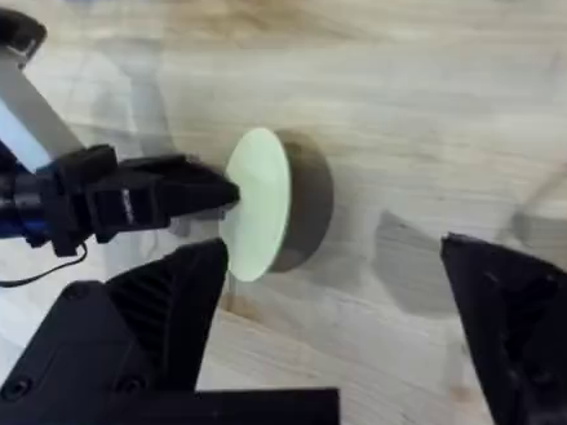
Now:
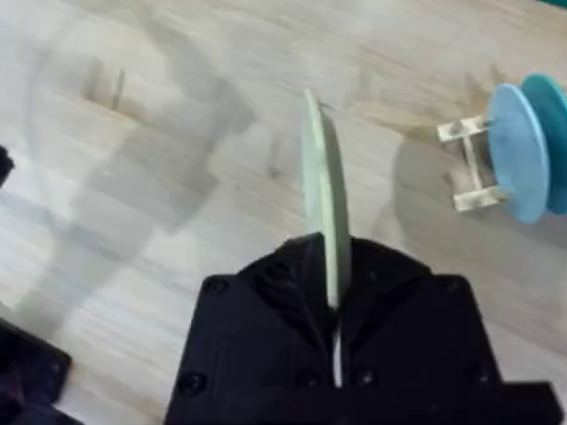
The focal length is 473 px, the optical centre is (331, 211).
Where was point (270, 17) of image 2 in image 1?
[406, 152]
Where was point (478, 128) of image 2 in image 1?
out of view
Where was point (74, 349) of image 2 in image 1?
out of view
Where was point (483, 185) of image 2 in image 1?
out of view
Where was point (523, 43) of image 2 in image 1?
out of view
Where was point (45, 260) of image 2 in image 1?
out of view
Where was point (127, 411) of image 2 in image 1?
out of view
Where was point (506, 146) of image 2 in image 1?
out of view
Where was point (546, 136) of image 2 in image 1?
out of view
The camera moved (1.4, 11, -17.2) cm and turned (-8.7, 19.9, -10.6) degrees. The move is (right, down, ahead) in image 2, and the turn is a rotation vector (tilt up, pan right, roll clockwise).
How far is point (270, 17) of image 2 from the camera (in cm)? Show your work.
Match in image 1: (406, 152)
Lens distortion: small
Corrected for the turn = (406, 152) rotated by (8.7, -19.9, 10.6) degrees = (257, 77)
Parallax in y = 77 - 17 = 60 px
Pixels from centre = 77 - 211 = -134 px
Depth = (focal length * move down - pixels from centre * move ahead) / parallax = (473 * 11 - (-134) * (-17.2)) / 60 = (5203 - 2304.8) / 60 = 2898.2 / 60 = 48.3 cm
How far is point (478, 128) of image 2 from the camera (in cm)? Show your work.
Match in image 1: out of view, so can't triangulate
Depth: about 43.2 cm
